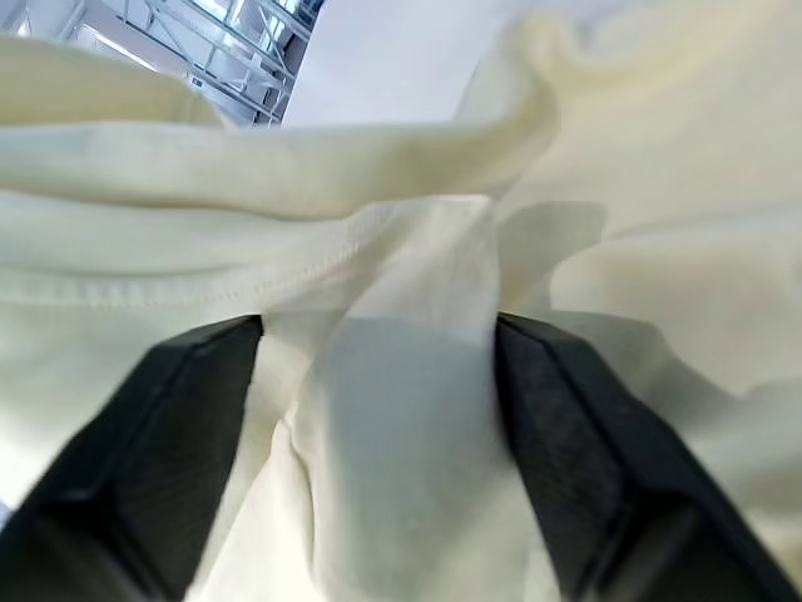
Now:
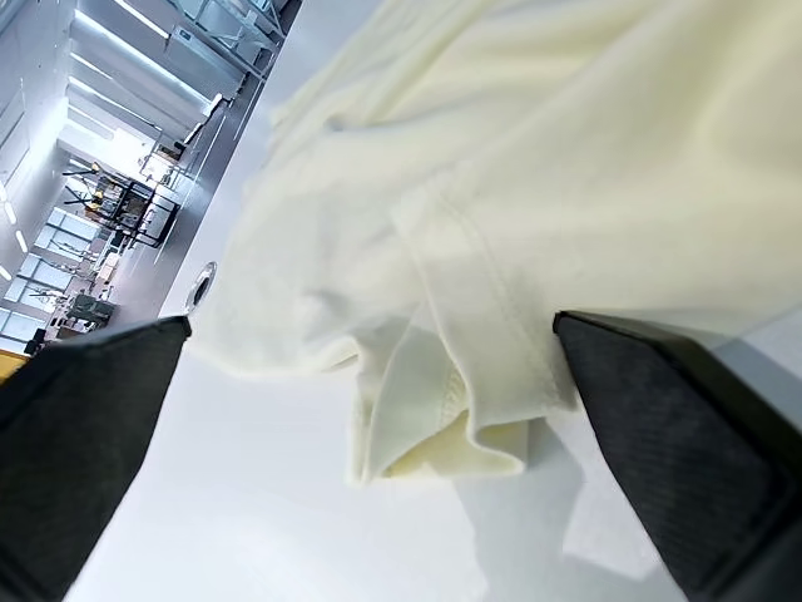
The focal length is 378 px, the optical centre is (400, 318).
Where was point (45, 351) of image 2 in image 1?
on the gripper
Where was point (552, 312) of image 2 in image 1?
moved
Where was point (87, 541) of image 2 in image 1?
on the gripper
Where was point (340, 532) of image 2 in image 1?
out of view
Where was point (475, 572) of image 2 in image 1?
out of view
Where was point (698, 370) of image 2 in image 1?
on the gripper
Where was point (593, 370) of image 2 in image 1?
on the gripper
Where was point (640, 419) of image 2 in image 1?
on the gripper
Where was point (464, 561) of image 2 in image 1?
out of view
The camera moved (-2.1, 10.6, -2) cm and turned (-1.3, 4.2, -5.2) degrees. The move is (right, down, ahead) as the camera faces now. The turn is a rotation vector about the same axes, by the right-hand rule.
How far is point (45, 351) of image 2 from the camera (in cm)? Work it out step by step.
In image 1: it moves with the camera, so can't triangulate
Depth: about 6.1 cm
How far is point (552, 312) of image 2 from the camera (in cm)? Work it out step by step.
In image 1: it moved, so can't triangulate
Depth: about 9.3 cm
